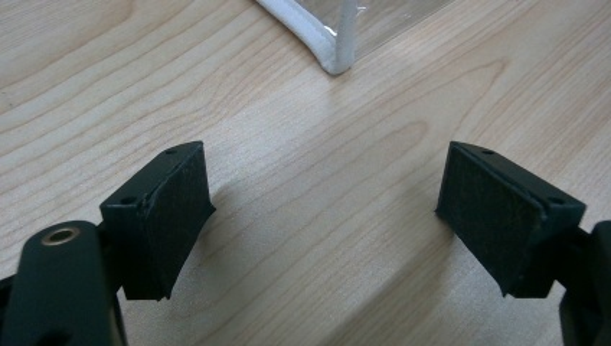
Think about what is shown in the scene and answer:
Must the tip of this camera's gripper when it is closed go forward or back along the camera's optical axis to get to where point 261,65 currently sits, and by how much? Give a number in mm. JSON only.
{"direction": "forward", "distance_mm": 27}

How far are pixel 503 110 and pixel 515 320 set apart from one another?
80mm

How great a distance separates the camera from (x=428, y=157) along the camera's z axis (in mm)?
118

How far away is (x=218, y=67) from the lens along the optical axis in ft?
0.44

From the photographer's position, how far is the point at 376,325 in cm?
9.5

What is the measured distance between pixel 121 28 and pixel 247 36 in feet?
0.19

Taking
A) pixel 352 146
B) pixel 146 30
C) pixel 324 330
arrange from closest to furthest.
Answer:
1. pixel 324 330
2. pixel 352 146
3. pixel 146 30

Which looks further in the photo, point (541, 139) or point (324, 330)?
point (541, 139)

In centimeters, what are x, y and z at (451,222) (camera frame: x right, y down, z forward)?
(4.6, 1.5, 9.8)

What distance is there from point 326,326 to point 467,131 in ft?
0.29

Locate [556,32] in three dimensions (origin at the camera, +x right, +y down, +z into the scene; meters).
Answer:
(0.117, -0.066, 0.145)

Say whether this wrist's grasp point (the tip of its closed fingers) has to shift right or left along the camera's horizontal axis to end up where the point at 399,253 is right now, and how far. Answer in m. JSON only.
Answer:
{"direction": "right", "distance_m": 0.027}

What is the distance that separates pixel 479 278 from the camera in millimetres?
101

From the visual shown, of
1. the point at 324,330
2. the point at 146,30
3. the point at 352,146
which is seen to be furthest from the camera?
the point at 146,30

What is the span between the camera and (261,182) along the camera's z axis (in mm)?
113

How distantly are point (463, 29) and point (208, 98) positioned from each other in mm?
119

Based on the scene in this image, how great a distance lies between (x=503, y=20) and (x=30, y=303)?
19.2 cm

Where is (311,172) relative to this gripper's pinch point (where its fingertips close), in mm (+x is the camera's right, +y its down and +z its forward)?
(-2, 4, 7)

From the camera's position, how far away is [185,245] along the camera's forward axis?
0.268 ft

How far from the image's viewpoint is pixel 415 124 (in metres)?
0.12

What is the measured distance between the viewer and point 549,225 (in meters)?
0.06

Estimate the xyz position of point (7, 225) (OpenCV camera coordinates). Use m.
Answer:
(-0.101, 0.018, 0.105)

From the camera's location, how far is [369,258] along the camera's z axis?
0.337 ft

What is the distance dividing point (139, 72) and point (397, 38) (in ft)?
0.37

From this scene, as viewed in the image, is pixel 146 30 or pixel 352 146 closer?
pixel 352 146

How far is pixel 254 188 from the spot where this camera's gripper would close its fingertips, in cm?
2.5
